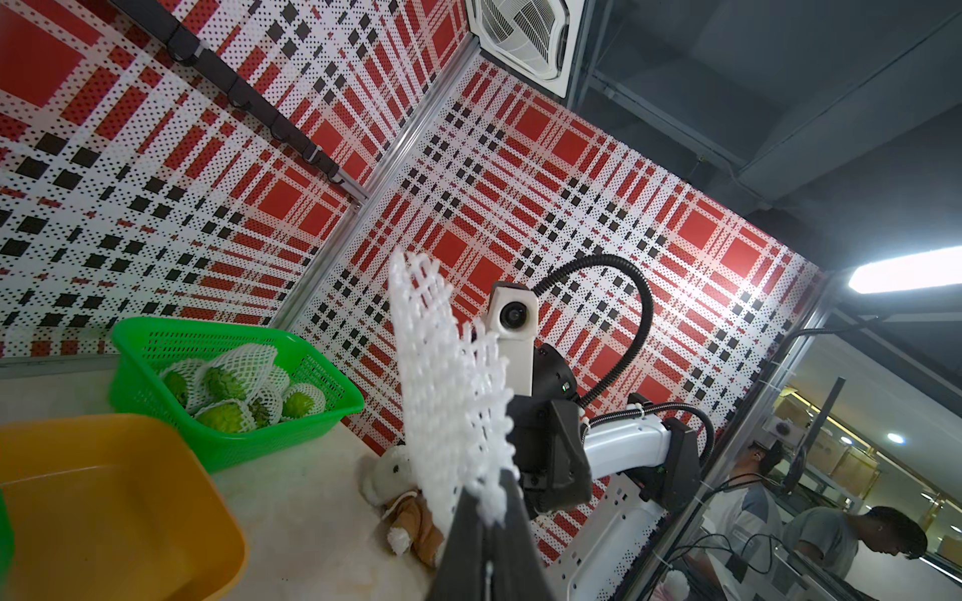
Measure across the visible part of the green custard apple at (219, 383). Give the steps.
Physical size ≈ 5.4 cm
Endpoints: (204, 385), (240, 382)
Size in the image = √((240 − 204)² + (385 − 382)²) = 36 px
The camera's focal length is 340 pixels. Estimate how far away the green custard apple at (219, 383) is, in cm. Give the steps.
Depth = focal length × physical size / size in the image = 340 × 5.4 / 36 = 51.0 cm
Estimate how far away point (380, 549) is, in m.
0.561
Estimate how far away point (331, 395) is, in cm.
75.1
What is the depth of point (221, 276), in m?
0.681
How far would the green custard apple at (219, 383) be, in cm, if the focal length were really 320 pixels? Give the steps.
Depth = focal length × physical size / size in the image = 320 × 5.4 / 36 = 48.0 cm
